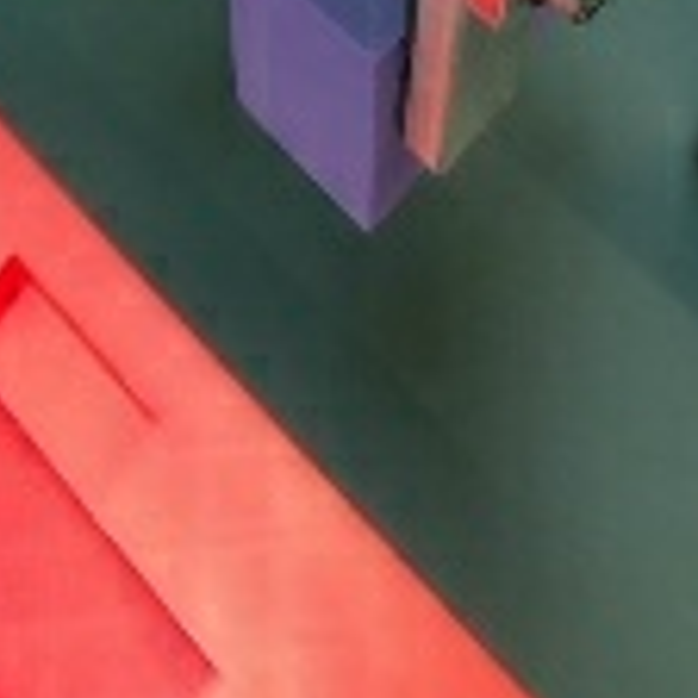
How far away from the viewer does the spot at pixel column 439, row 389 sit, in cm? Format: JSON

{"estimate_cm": 23.4}

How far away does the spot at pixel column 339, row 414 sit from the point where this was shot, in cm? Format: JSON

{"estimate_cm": 23.3}

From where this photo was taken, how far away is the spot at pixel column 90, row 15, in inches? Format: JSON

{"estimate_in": 10.7}

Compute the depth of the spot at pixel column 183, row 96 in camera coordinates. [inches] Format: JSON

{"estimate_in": 10.3}

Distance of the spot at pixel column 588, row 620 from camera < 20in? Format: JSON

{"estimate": true}

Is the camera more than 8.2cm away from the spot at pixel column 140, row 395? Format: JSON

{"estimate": true}

